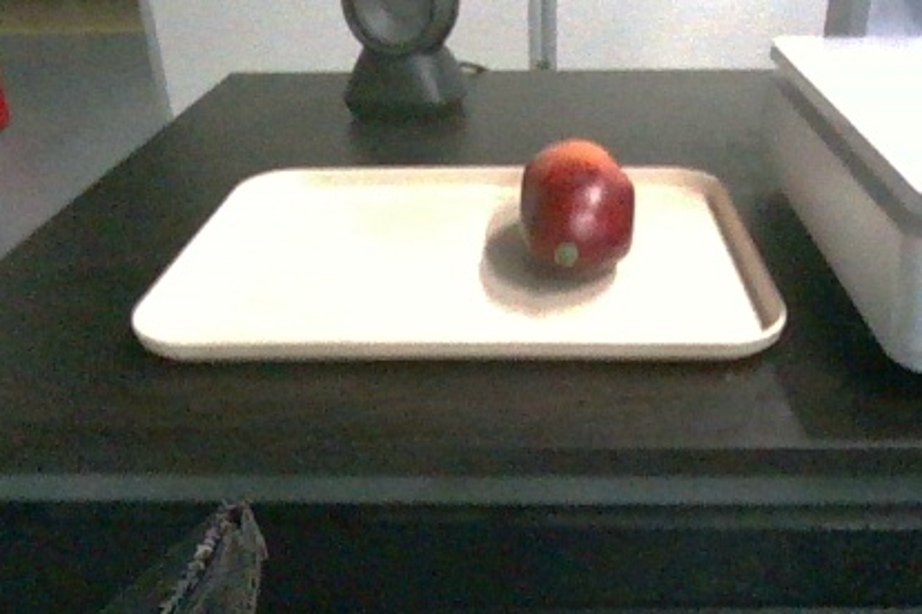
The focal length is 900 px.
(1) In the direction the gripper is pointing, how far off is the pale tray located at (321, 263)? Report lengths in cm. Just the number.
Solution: 36.2
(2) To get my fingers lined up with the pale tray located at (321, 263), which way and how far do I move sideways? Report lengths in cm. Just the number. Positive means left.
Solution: 12.7
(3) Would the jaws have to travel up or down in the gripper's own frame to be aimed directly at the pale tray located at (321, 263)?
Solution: down
